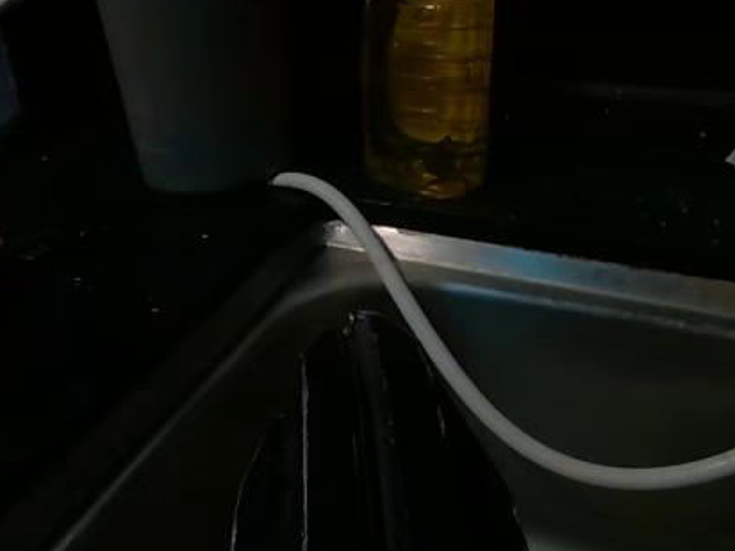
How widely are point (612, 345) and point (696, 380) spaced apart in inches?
1.70

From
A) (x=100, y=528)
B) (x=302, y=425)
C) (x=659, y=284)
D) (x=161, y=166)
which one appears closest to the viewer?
(x=302, y=425)

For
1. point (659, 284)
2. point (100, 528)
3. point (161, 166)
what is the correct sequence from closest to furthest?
point (100, 528)
point (659, 284)
point (161, 166)

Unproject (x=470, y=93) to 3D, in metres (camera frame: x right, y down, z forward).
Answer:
(0.059, -0.107, 0.424)

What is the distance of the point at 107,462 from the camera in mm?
303

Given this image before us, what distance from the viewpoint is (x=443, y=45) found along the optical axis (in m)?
0.421

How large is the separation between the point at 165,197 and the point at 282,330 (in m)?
0.131

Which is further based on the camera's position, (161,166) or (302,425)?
(161,166)

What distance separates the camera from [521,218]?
42.3 cm

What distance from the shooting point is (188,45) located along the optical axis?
1.336 ft

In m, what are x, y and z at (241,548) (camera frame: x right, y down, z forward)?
(-0.013, 0.027, 0.073)

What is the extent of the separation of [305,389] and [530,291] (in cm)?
34.6

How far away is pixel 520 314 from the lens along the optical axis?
1.372 ft

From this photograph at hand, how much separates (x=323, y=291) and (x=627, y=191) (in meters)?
0.188

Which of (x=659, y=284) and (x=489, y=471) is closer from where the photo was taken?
(x=489, y=471)

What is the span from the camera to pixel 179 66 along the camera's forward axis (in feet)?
1.356

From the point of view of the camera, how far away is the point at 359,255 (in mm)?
444

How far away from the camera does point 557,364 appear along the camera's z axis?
0.416m

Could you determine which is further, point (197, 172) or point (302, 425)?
point (197, 172)

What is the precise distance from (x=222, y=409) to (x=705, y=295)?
0.255m

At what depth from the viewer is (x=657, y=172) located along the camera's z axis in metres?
0.451

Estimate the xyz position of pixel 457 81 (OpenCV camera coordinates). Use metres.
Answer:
(0.052, -0.115, 0.425)

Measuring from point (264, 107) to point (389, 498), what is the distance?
1.305 feet
